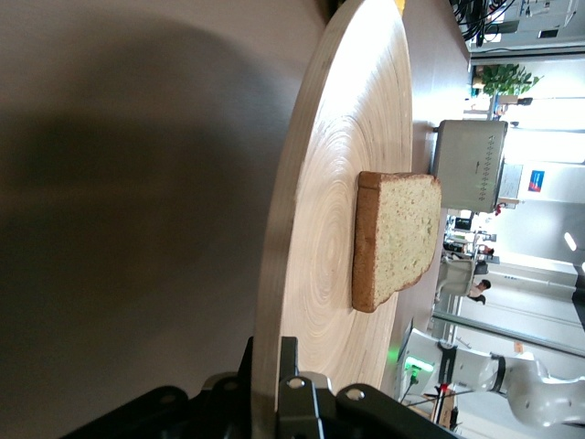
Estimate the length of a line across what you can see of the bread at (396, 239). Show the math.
True size ~ 10.1 cm
Edge pixels: (393, 291), (400, 174)
Size in the image = sqrt((400 - 393)**2 + (291 - 174)**2) = 117 px
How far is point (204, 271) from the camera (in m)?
0.245
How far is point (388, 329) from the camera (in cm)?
34.9
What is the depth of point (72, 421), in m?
0.176
